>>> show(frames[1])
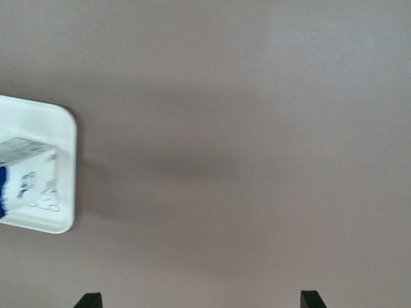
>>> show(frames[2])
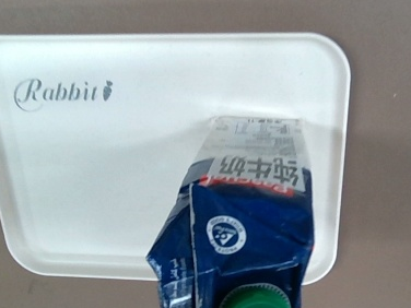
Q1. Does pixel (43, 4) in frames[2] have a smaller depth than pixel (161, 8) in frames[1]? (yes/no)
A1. yes

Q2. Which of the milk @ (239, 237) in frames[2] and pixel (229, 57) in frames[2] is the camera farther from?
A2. pixel (229, 57) in frames[2]

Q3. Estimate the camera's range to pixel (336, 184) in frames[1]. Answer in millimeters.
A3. 486

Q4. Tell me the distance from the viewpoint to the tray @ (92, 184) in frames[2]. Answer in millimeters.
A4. 385

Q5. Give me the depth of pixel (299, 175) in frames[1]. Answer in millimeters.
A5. 491

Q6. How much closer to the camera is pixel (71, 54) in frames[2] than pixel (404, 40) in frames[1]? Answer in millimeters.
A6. 74

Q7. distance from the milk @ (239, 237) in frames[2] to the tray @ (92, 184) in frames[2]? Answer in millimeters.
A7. 241

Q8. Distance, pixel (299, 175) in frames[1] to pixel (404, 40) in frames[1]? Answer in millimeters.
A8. 223

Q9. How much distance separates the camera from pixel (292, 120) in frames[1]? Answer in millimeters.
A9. 475

